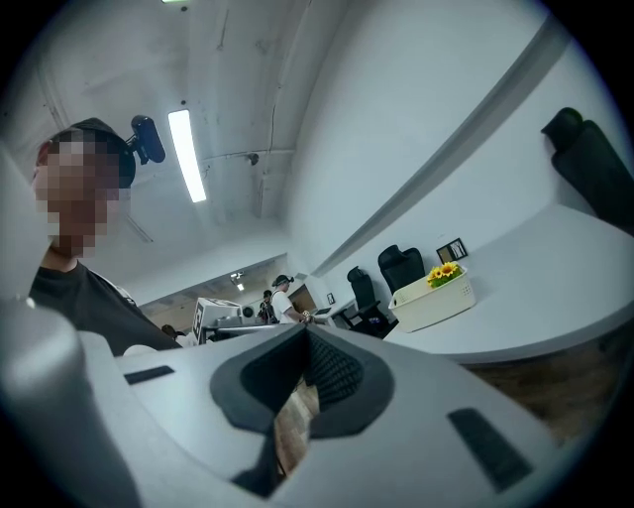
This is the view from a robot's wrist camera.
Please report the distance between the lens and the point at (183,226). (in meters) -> Looks like 2.37 meters.
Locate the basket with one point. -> (434,306)
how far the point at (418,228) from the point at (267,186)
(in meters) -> Somewhere around 2.26 meters.
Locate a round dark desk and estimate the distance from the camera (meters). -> There isn't a round dark desk in this view.
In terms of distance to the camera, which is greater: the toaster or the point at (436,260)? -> No toaster in view, so I can't say.
